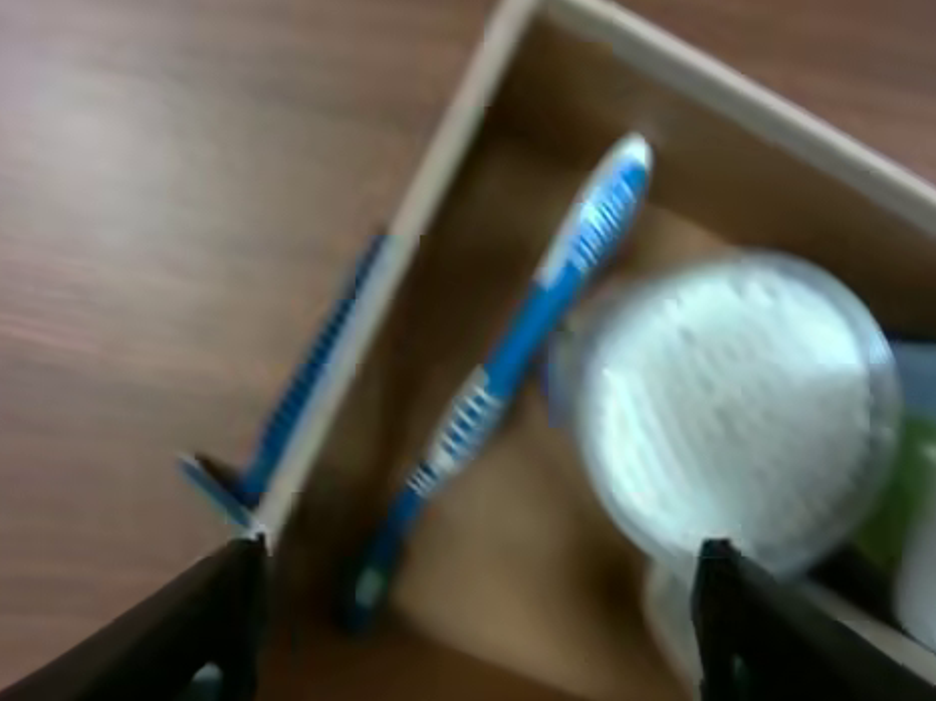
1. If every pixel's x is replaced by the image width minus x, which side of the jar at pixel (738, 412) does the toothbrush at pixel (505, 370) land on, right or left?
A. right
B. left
A. right
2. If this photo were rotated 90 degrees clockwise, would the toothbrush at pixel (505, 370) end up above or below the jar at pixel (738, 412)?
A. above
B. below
A. above
